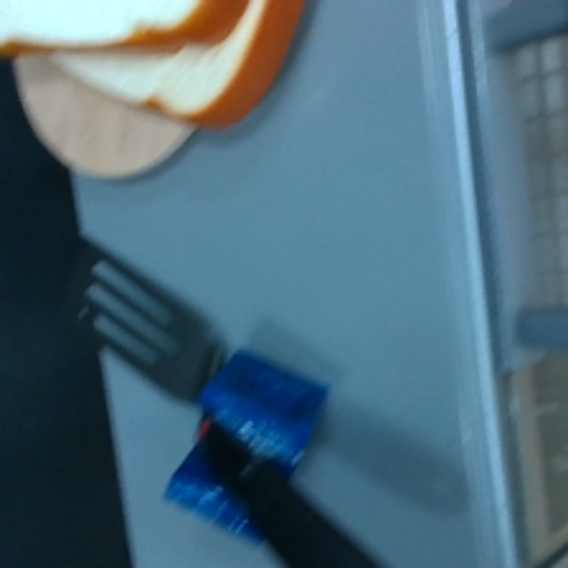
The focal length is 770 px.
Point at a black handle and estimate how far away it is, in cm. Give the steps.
Pixel: (330, 564)
Endpoints: (276, 553), (319, 509)
Size in the image = √((319 - 276)² + (553 - 509)²) = 62 px
Actual size ≈ 2.1 cm
Distance from the camera = focal length × actual size / size in the image = 770 × 2.1 / 62 = 26.1 cm
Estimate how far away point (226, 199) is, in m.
0.31
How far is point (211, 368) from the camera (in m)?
0.32
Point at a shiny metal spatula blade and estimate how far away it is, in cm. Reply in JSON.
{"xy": [133, 315], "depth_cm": 34.5}
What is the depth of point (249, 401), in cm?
27.5
